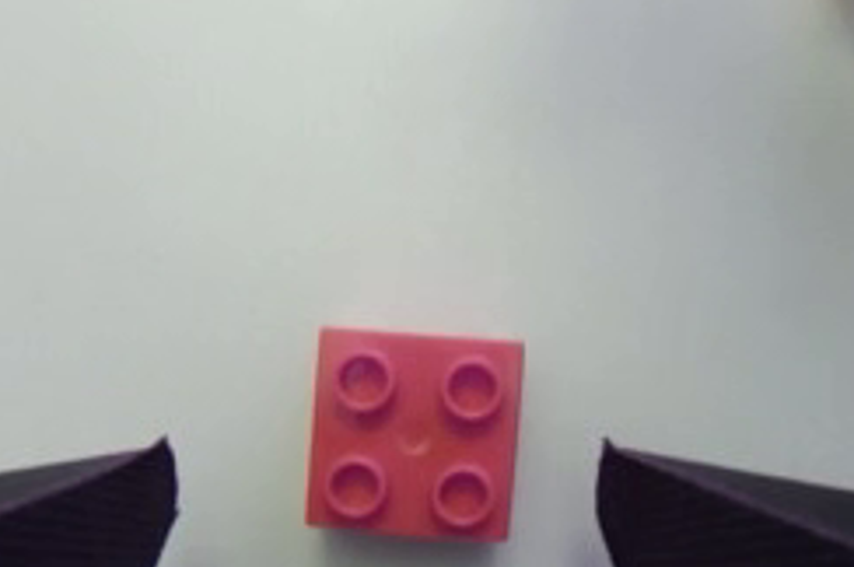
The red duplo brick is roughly 3.1 cm across.
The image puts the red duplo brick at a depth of 11.7 cm.
